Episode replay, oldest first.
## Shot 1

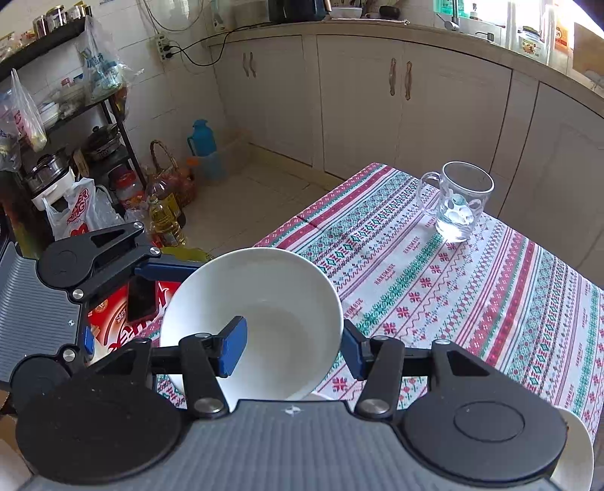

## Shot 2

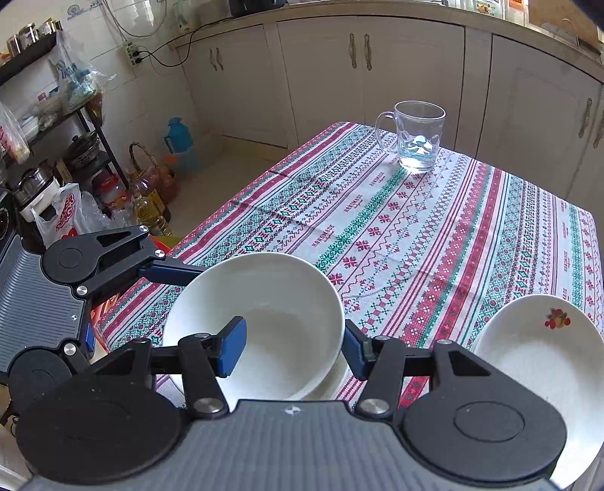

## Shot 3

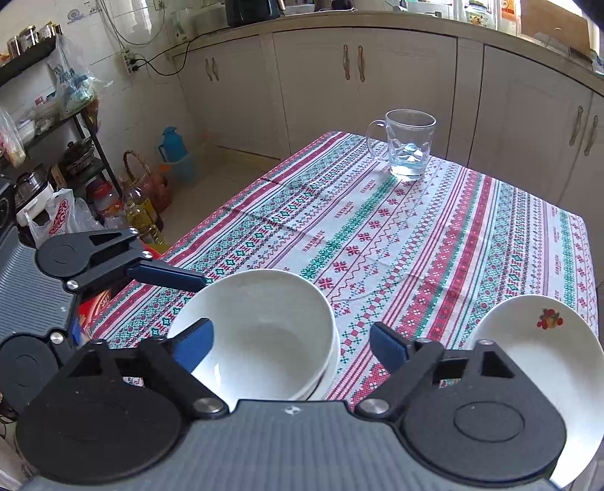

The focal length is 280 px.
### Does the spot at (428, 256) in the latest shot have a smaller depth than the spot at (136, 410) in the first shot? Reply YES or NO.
NO

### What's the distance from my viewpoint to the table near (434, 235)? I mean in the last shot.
32 cm

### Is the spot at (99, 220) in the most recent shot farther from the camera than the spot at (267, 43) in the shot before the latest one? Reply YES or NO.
YES

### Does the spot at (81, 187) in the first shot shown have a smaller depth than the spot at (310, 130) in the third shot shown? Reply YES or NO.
YES

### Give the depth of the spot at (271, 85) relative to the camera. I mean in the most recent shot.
111 cm

